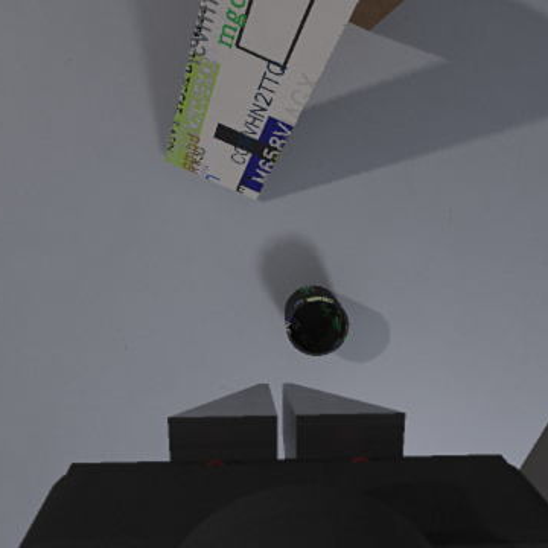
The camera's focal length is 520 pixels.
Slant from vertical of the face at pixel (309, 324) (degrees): 90°
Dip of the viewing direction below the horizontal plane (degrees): 75°
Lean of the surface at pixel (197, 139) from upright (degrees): 45°
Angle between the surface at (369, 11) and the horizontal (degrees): 90°
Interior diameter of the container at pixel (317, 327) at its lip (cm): 3.6 cm
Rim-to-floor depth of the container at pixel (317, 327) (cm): 2.6 cm
